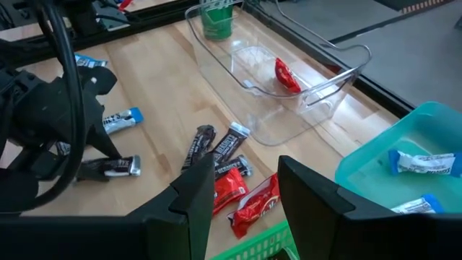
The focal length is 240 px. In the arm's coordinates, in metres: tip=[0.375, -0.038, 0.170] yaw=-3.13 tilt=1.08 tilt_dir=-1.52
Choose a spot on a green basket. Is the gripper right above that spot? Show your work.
Green basket: pixel (258, 248)
Where the gripper would land: (250, 244)
Gap right in the image ≈ 0.007 m
Gap up in the image ≈ 0.002 m
Image right, in the arm's axes = (cos(yaw), sin(yaw)) = (cos(-3.13), sin(-3.13)) = (-1.000, -0.012)
Image up, in the arm's axes = (-sin(yaw), cos(yaw)) = (0.012, -1.000)
Move = gap right * image right + gap up * image up = 0.007 * (-1.000, -0.012) + 0.002 * (0.012, -1.000) = (-0.007, -0.002) m
Target = tip + move = (0.375, -0.038) + (-0.007, -0.002) = (0.368, -0.040) m
Distance to move = sqrt((-0.007)^2 + (-0.002)^2) = 0.007 m
Lined up (within 0.02 m)? 0.007 < 0.02, so yes
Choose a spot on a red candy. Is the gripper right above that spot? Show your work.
Red candy: pixel (258, 201)
Where the gripper would land: (250, 244)
Gap right in the image ≈ 0.012 m
Gap up in the image ≈ 0.056 m
Image right, in the arm's axes = (cos(yaw), sin(yaw)) = (cos(-3.13), sin(-3.13)) = (-1.000, -0.012)
Image up, in the arm's axes = (-sin(yaw), cos(yaw)) = (0.012, -1.000)
Move = gap right * image right + gap up * image up = 0.012 * (-1.000, -0.012) + 0.056 * (0.012, -1.000) = (-0.011, -0.056) m
Target = tip + move = (0.375, -0.038) + (-0.011, -0.056) = (0.364, -0.094) m
Distance to move = sqrt((-0.011)^2 + (-0.056)^2) = 0.057 m
Lined up (within 0.02 m)? 0.057 >= 0.02, so no
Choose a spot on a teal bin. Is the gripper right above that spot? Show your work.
Teal bin: pixel (426, 134)
Where the gripper would land: (250, 244)
Gap right in the image ≈ 0.249 m
Gap up in the image ≈ 0.150 m
Image right, in the arm's axes = (cos(yaw), sin(yaw)) = (cos(-3.13), sin(-3.13)) = (-1.000, -0.012)
Image up, in the arm's axes = (-sin(yaw), cos(yaw)) = (0.012, -1.000)
Move = gap right * image right + gap up * image up = 0.249 * (-1.000, -0.012) + 0.150 * (0.012, -1.000) = (-0.247, -0.153) m
Target = tip + move = (0.375, -0.038) + (-0.247, -0.153) = (0.128, -0.191) m
Distance to move = sqrt((-0.247)^2 + (-0.153)^2) = 0.291 m
Lined up (within 0.02 m)? 0.291 >= 0.02, so no
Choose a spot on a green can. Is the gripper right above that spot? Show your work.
Green can: pixel (217, 11)
Where the gripper would land: (250, 244)
Gap right in the image ≈ -0.044 m
Gap up in the image ≈ 0.410 m
Image right, in the arm's axes = (cos(yaw), sin(yaw)) = (cos(-3.13), sin(-3.13)) = (-1.000, -0.012)
Image up, in the arm's axes = (-sin(yaw), cos(yaw)) = (0.012, -1.000)
Move = gap right * image right + gap up * image up = -0.044 * (-1.000, -0.012) + 0.410 * (0.012, -1.000) = (0.049, -0.409) m
Target = tip + move = (0.375, -0.038) + (0.049, -0.409) = (0.424, -0.447) m
Distance to move = sqrt(0.049^2 + (-0.409)^2) = 0.412 m
Lined up (within 0.02 m)? 0.412 >= 0.02, so no
